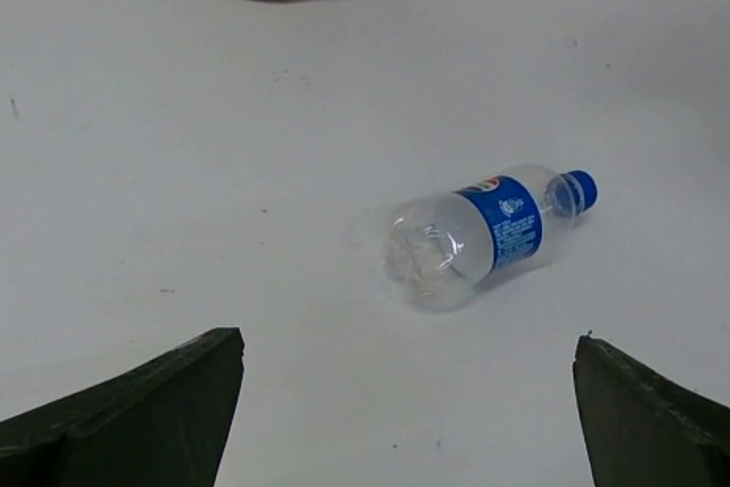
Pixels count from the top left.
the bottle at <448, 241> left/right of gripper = right
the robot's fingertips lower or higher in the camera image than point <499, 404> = higher
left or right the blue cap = right
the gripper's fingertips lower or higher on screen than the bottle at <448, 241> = lower
